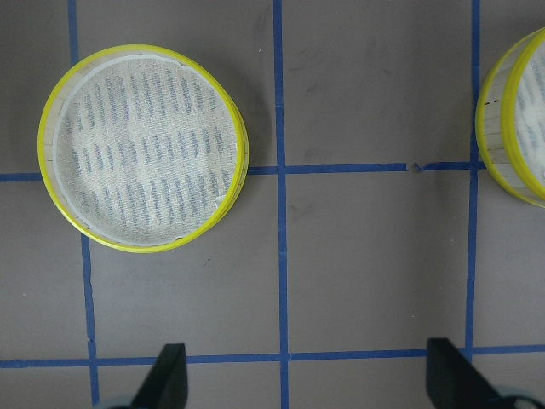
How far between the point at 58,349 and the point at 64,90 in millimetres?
321

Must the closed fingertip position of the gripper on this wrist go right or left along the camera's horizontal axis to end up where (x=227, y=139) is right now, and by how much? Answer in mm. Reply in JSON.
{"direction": "left", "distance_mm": 67}

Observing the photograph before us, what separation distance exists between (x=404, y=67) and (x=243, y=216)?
0.263m

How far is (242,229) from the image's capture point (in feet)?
1.596

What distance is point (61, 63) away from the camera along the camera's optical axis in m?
0.462

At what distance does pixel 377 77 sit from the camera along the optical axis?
0.472 m

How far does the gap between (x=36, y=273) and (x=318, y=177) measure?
1.210ft

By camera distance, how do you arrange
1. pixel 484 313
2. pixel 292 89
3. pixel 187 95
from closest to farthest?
1. pixel 187 95
2. pixel 292 89
3. pixel 484 313

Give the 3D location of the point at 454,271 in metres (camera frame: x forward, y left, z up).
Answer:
(0.497, -0.223, -0.088)

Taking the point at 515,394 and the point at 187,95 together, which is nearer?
the point at 187,95

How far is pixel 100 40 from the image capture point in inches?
18.15

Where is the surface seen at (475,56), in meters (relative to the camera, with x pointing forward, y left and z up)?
(0.474, -0.239, 0.176)

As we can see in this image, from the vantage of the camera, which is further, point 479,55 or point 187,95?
point 479,55

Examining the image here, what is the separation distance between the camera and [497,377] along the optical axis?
1.678ft

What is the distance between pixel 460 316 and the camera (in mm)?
503

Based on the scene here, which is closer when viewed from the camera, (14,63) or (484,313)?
(14,63)

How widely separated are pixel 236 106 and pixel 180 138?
0.074m

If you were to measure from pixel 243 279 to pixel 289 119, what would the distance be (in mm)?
205

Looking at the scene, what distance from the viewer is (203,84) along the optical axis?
1.444 feet

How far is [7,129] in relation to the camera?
18.44 inches

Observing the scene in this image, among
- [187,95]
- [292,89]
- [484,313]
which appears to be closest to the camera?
[187,95]

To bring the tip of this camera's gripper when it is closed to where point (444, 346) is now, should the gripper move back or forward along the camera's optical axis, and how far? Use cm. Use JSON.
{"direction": "back", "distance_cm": 2.4}

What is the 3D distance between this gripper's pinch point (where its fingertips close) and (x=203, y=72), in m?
0.325

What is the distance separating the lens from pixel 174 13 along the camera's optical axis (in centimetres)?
46.0

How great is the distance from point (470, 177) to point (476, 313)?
0.175m

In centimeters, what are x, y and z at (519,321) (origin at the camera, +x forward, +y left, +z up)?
(50.5, -31.1, -15.4)

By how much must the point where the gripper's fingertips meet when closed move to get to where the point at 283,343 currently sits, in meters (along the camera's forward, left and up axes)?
(0.342, 0.003, -0.121)
